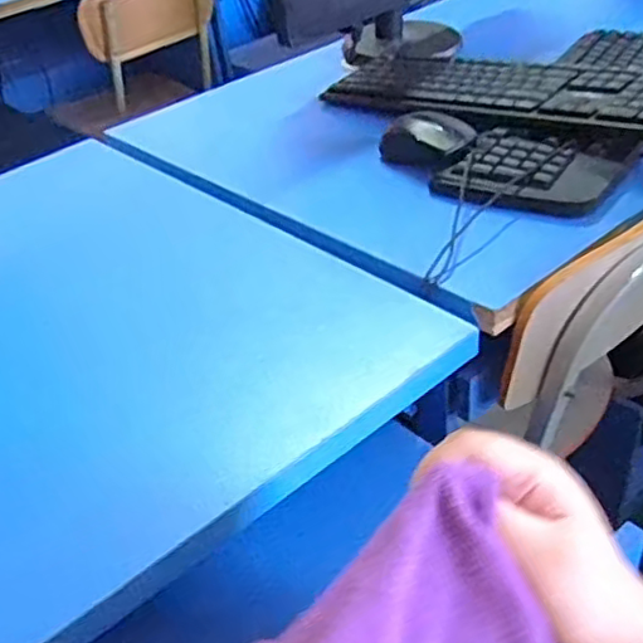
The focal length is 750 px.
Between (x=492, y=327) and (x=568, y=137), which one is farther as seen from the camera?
(x=568, y=137)

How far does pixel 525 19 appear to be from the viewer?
107.1cm

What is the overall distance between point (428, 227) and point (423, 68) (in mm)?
310

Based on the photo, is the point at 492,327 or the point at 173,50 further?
the point at 173,50

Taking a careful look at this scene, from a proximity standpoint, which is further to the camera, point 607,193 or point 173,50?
point 173,50

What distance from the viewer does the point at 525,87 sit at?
2.588 ft

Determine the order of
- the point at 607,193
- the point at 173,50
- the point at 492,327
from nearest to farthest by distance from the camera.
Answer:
the point at 492,327 → the point at 607,193 → the point at 173,50

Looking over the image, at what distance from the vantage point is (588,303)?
60.1 cm

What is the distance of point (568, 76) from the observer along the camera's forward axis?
794 mm

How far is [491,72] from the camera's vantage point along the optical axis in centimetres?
83.2

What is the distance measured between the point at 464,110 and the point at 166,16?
113.0cm

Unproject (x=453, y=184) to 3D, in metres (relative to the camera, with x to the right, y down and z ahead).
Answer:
(0.121, -0.121, 0.687)

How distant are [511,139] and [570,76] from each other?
121 mm

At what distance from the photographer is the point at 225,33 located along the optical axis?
1.926 metres

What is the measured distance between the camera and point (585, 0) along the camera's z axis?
3.758 ft

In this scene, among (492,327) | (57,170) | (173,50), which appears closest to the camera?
(492,327)

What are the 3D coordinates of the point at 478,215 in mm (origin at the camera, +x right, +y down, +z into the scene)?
(136, -88, 649)

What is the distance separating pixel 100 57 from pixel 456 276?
51.92 inches

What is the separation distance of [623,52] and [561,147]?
11.02 inches

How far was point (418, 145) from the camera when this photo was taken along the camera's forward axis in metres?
0.743

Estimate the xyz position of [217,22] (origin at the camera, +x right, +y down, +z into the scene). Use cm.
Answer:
(-24.4, -70.7, 190.4)

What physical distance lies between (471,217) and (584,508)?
0.382 m

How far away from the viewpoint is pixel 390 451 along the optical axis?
596 millimetres
